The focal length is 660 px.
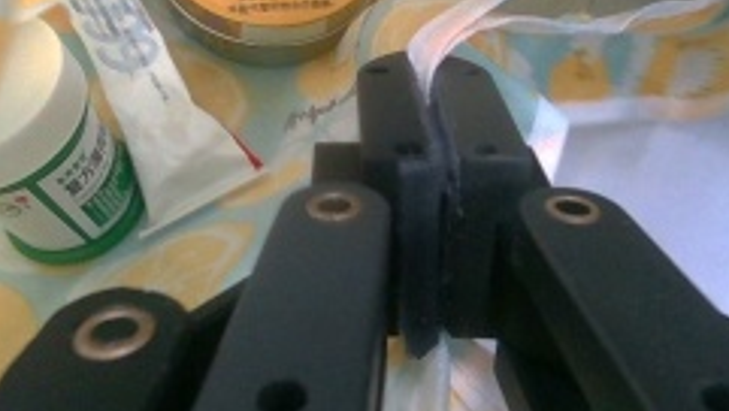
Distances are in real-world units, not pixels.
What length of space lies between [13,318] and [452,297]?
15.0cm

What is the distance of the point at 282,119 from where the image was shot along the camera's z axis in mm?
220

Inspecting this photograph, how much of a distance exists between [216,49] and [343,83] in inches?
1.78

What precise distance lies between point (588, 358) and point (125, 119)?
16.6 cm

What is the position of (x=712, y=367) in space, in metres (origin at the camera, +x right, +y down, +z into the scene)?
(0.029, 0.013, 0.055)

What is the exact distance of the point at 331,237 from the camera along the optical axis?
74mm

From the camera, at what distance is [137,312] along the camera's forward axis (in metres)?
0.07

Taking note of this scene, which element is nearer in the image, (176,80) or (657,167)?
(176,80)

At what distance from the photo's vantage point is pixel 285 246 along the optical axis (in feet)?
0.24

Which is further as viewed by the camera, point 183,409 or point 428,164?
point 428,164

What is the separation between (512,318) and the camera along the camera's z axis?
0.09 meters

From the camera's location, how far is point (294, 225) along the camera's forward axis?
0.08 meters

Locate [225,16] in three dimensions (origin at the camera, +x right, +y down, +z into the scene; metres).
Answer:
(-0.045, -0.061, 0.210)

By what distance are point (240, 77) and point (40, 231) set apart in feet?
0.27

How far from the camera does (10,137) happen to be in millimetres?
146

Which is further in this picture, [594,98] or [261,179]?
[594,98]

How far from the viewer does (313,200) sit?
8.1 cm

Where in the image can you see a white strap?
[473, 13]
